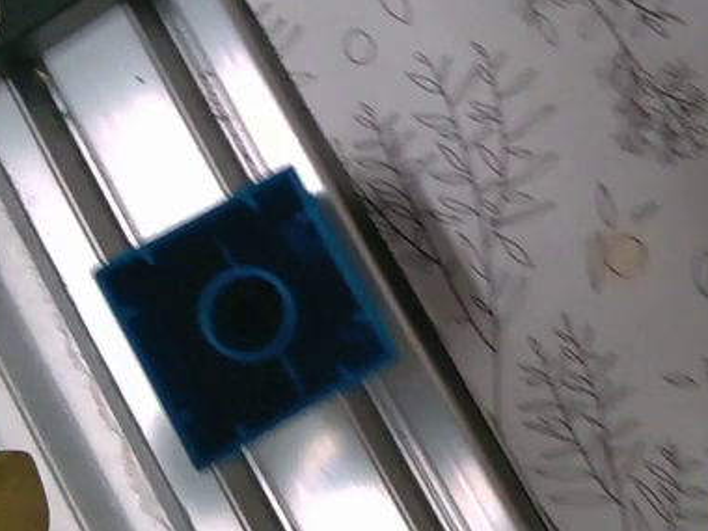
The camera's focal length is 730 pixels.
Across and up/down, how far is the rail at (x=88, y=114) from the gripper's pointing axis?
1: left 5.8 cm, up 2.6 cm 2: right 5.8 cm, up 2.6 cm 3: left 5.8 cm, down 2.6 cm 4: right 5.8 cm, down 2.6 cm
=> 1
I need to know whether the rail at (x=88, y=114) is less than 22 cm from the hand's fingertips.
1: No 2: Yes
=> 2
